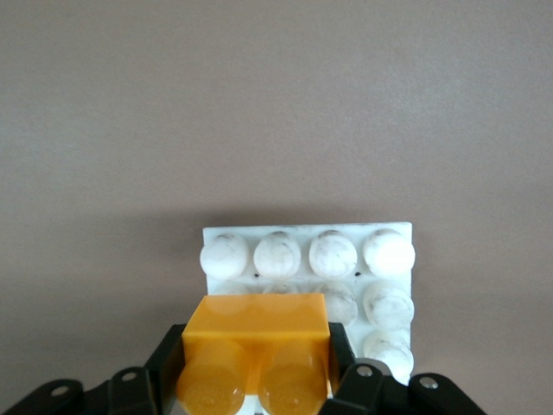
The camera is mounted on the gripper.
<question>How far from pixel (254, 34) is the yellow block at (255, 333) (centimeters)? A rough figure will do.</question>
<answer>I get 17 centimetres.</answer>
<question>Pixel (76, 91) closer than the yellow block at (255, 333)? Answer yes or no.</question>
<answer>no</answer>
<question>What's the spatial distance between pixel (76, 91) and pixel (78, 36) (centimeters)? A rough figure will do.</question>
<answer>About 3 centimetres apart.</answer>
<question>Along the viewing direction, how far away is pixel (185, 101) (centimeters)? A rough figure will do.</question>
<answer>21 centimetres or so.</answer>
